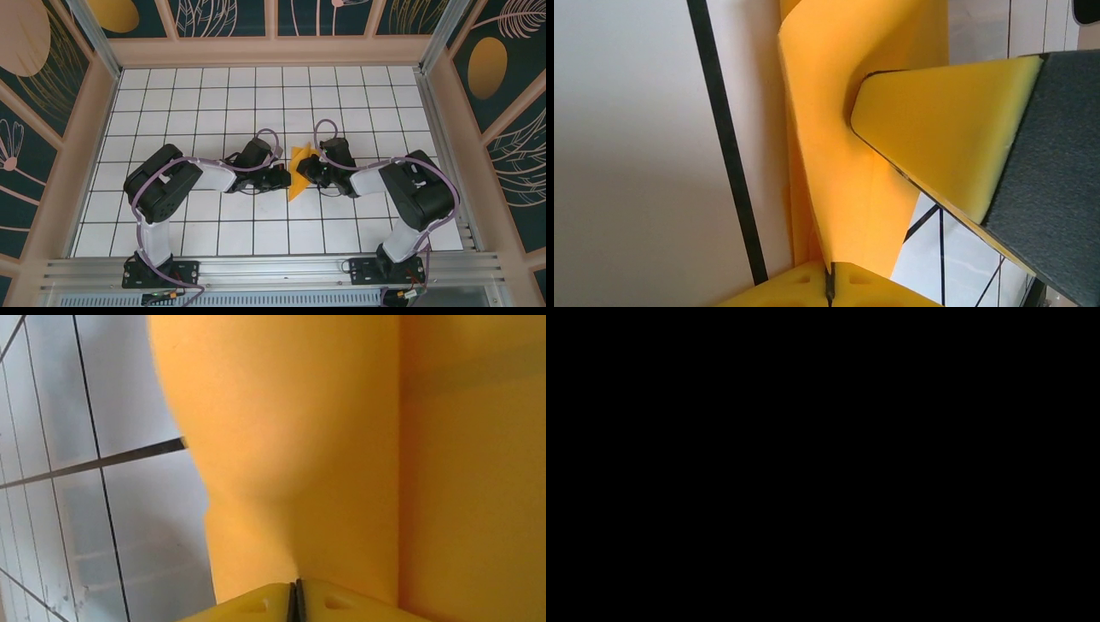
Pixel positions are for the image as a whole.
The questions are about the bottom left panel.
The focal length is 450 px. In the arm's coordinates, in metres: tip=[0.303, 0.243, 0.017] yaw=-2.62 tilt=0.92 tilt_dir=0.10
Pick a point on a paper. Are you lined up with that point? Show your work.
Paper: pixel (436, 389)
Where the gripper would land, going straight down: (322, 593)
Offset right in the picture ≈ 0.028 m
Offset up in the picture ≈ 0.044 m
Picture right, in the arm's axes = (cos(yaw), sin(yaw)) = (cos(-2.62), sin(-2.62)) = (-0.867, -0.498)
Picture up, in the arm's axes = (-sin(yaw), cos(yaw)) = (0.498, -0.867)
Move = offset right × picture right + offset up × picture up = 0.028 × (-0.867, -0.498) + 0.044 × (0.498, -0.867) = (-0.002, -0.052) m
Goal = tip + move = (0.303, 0.243) + (-0.002, -0.052) = (0.301, 0.191) m
Distance to move = √((-0.002)² + (-0.052)²) = 0.052 m
Lined up (within 0.02 m)? 0.052 ≥ 0.02, so no
